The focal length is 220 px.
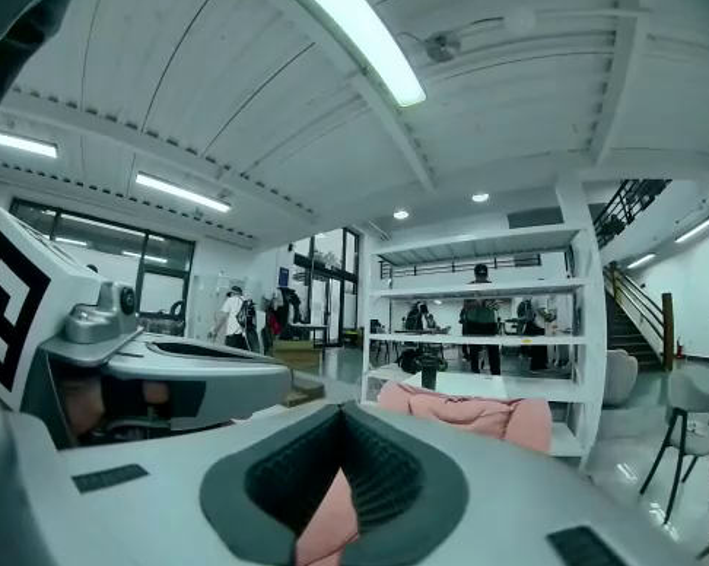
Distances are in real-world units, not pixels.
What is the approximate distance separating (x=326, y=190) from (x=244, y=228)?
2196 millimetres

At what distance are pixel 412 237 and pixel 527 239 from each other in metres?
2.722

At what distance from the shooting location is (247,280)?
424.5cm

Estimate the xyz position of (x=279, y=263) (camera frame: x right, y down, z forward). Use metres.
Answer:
(-1.777, -0.479, 5.069)

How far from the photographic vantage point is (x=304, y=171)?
8.376ft

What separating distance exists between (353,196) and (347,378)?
276.7cm

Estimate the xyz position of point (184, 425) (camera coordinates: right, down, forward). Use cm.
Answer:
(-8.3, 6.9, 7.9)

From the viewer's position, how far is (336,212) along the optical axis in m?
3.436

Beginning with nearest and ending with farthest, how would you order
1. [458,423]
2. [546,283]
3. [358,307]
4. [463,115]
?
1. [458,423]
2. [546,283]
3. [463,115]
4. [358,307]

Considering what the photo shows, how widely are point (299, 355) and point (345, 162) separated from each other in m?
3.167

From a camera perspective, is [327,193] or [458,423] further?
[327,193]

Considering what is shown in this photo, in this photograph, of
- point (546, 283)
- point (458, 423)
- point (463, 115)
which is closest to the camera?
point (458, 423)

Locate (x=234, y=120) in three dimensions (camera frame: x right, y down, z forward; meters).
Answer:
(-1.113, -1.560, 1.677)

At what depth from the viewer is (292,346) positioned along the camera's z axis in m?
3.775

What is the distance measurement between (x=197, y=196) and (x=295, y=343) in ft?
9.204

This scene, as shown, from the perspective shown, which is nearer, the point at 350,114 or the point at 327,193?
the point at 350,114

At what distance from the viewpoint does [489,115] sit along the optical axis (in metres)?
1.570

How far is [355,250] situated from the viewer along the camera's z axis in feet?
18.976

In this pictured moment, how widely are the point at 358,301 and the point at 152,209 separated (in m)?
4.902

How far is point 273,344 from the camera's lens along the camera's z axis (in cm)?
369.9

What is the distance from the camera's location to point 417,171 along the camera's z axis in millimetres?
2255

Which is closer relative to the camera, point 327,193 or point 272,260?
point 327,193

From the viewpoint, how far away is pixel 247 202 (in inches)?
125.31
